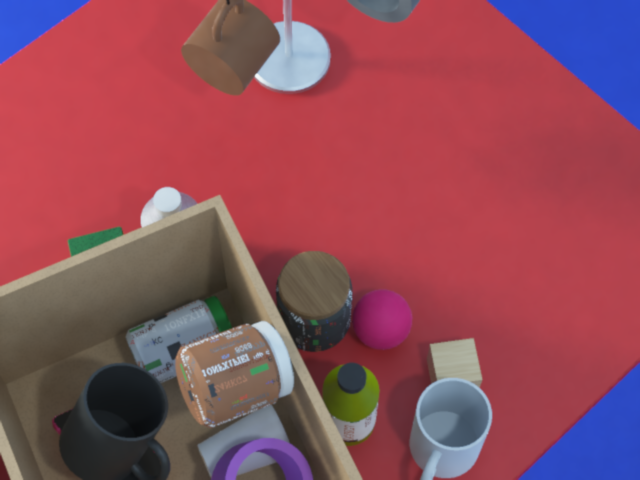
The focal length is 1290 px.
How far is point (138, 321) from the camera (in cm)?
150.8
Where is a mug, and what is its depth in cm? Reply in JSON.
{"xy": [231, 45], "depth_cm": 143.0}
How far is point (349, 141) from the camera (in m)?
1.632
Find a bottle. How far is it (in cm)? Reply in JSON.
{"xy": [352, 401], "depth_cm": 135.5}
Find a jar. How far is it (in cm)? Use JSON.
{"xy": [234, 373], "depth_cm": 124.9}
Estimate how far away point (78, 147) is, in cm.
162.7
